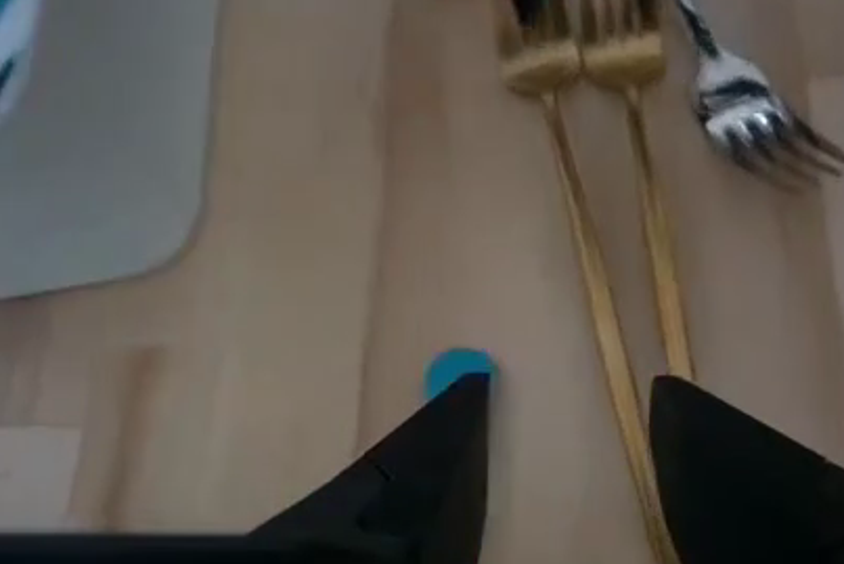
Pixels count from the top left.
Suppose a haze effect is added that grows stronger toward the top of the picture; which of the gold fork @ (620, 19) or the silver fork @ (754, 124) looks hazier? the gold fork
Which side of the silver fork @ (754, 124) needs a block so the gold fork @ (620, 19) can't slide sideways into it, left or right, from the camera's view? left
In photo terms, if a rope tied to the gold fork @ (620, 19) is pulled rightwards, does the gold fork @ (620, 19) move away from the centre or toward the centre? away from the centre
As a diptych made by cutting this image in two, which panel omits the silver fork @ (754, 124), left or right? left
